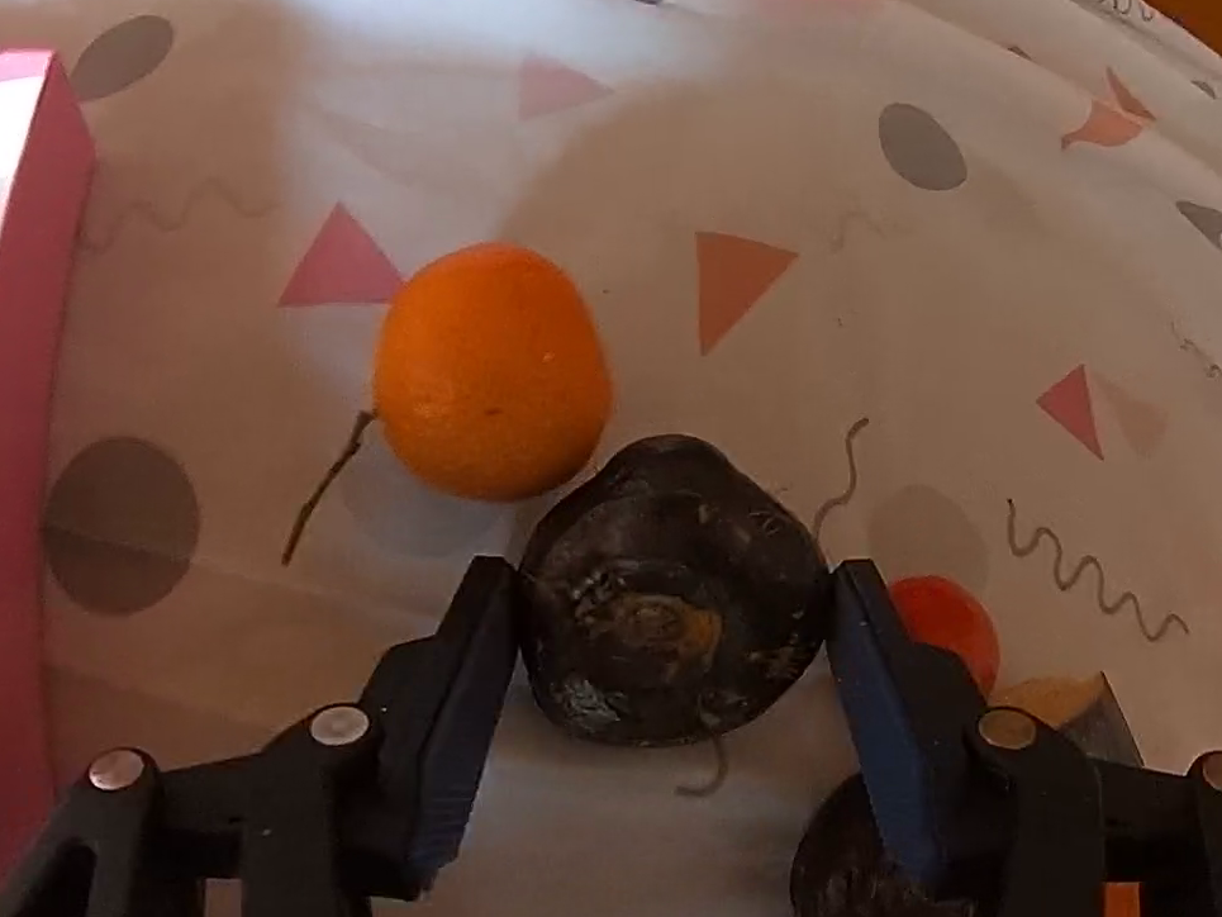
If the arm must grab whichever item is horizontally nearer the left edge of the image, which does it take, the orange @ (490, 371) or the small red fruit @ (950, 618)? Answer: The orange
Which of the small red fruit @ (950, 618) or the orange @ (490, 371) would a right-to-left scan of the image pass over second? Answer: The orange
In an upside-down mirrored copy of this picture, flipped only top to bottom, which half holds the part of the pink tray @ (32, 378): right or left? Answer: Left
If the photo were flipped vertically, which side would the pink tray @ (32, 378) be on, right or left? Answer: Left
